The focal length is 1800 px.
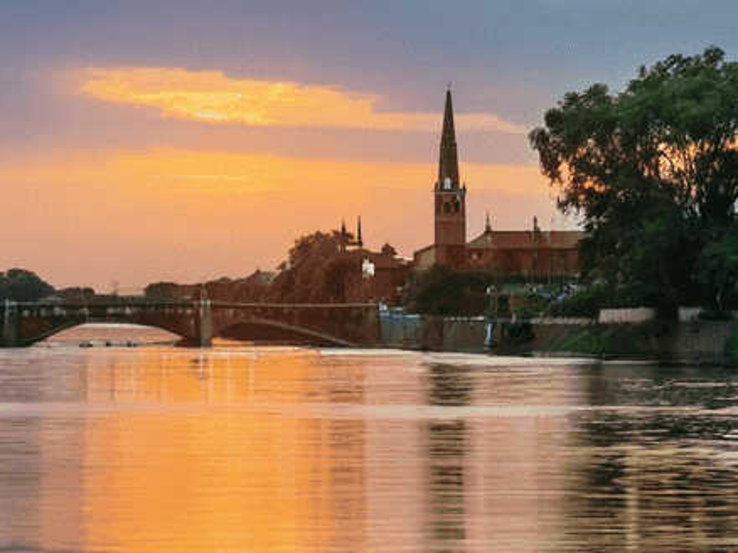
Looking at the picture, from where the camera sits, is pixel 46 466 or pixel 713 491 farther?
pixel 46 466

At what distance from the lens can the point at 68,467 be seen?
41.5 metres

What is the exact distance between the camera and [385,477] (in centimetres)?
3856

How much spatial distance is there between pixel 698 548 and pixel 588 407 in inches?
1916

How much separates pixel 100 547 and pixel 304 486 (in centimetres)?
1101

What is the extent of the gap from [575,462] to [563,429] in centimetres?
1509

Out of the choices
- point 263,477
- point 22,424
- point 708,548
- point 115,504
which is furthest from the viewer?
point 22,424

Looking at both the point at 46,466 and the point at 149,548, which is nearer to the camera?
the point at 149,548

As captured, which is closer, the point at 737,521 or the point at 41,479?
the point at 737,521

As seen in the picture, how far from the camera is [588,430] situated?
187 ft

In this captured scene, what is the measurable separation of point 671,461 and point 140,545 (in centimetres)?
2054

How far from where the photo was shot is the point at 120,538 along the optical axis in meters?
26.8

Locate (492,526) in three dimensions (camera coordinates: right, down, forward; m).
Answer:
(1.94, 3.93, 28.46)

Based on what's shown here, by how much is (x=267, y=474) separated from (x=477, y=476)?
15.1 ft

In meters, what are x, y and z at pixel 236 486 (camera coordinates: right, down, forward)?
(-2.67, 4.24, 36.33)

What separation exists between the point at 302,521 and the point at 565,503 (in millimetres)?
5453

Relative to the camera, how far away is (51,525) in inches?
1128

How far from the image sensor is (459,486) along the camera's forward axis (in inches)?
1431

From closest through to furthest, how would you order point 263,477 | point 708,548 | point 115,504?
point 708,548
point 115,504
point 263,477

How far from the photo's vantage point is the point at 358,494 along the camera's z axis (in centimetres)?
3453

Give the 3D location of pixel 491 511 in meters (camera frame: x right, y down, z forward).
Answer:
(2.09, 4.02, 31.01)

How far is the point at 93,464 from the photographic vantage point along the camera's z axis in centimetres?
4277

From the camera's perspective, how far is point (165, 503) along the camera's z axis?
32.6 m
